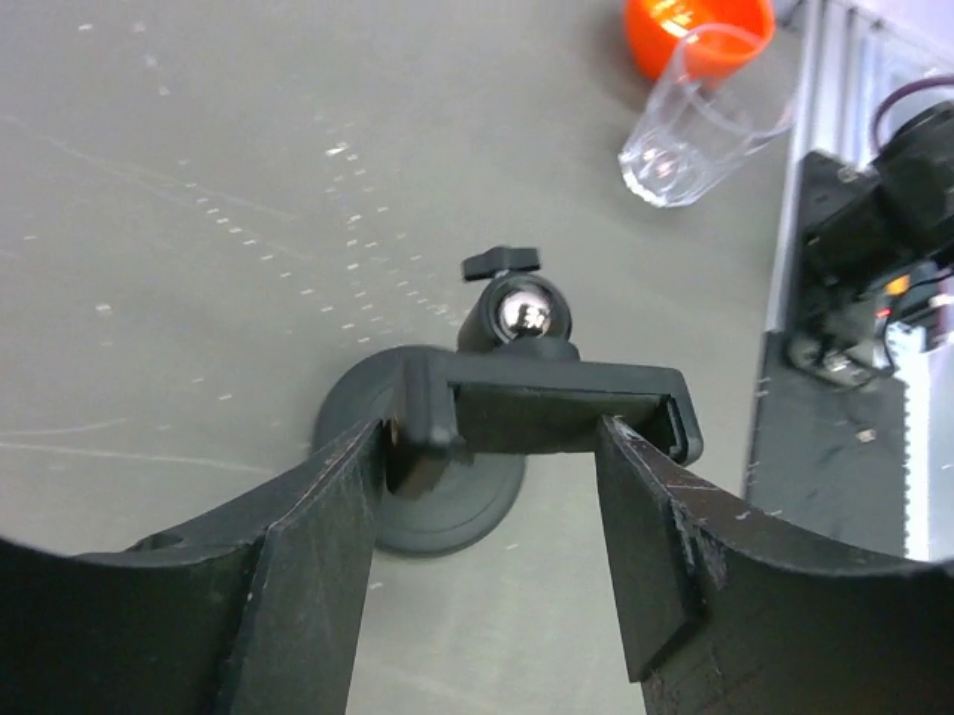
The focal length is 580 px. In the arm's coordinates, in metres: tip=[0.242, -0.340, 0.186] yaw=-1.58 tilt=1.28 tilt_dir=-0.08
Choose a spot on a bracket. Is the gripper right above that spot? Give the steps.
Bracket: at (553, 411)
Going straight down, the gripper lands at: (488, 433)
Gap right in the picture ≈ 0.012 m
Gap up in the picture ≈ 0.002 m
Picture right, in the arm's axes = (cos(yaw), sin(yaw)) = (cos(-1.58), sin(-1.58)) = (-0.009, -1.000)
Picture up, in the arm's axes = (-sin(yaw), cos(yaw)) = (1.000, -0.009)
Move = gap right · picture right + gap up · picture up = 0.012 · (-0.009, -1.000) + 0.002 · (1.000, -0.009) = (0.002, -0.012) m
New position = tip + move = (0.242, -0.340) + (0.002, -0.012) = (0.244, -0.352) m
Distance to move = √(0.002² + (-0.012)²) = 0.012 m
Lined up (within 0.02 m)? 0.012 < 0.02, so yes
